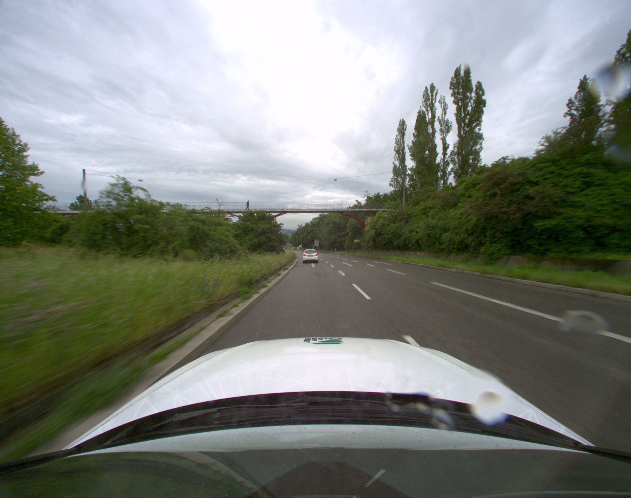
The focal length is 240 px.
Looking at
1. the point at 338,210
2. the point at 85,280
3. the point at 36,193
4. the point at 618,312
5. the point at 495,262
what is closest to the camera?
the point at 85,280

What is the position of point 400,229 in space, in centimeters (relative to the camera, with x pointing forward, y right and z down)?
(2667, 914, -202)

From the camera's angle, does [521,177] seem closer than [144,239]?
No

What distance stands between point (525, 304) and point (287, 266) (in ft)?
48.2

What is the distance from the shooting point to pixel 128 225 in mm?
10749

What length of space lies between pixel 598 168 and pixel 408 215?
18.5 meters

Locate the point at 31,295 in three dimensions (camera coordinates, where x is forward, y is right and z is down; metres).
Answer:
(3.51, -4.30, 0.70)

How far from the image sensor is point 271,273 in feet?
39.9

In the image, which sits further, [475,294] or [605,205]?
[605,205]

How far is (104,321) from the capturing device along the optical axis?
297 cm

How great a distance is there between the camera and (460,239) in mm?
15853

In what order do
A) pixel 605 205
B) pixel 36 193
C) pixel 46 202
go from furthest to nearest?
pixel 46 202
pixel 36 193
pixel 605 205

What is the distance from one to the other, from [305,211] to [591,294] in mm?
36576

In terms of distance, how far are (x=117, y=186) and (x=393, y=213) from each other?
26.4m

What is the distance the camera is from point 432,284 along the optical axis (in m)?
9.53

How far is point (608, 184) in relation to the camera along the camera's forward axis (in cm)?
990

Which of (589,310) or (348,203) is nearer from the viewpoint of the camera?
(589,310)

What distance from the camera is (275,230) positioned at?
22936mm

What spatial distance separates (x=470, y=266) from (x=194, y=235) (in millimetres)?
14950

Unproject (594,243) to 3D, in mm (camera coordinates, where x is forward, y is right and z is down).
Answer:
(9843, 11440, -171)

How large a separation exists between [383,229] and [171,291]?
1072 inches

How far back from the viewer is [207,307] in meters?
5.15

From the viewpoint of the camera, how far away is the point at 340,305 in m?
6.39
